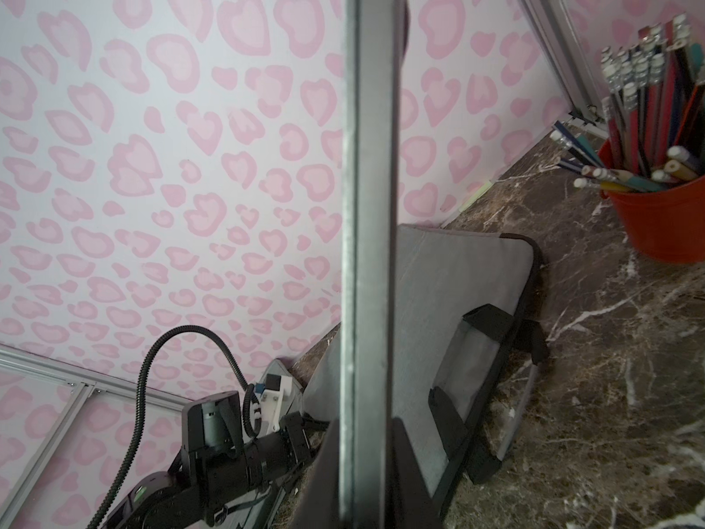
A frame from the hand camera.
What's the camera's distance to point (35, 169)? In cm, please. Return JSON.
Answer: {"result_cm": 52.5}
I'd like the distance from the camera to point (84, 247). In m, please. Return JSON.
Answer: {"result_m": 0.615}
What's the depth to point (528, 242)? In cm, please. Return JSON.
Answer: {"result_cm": 41.8}
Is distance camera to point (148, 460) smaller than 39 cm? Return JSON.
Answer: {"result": false}
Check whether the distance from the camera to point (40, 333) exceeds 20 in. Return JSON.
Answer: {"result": true}
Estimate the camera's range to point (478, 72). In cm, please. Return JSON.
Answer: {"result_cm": 47.3}
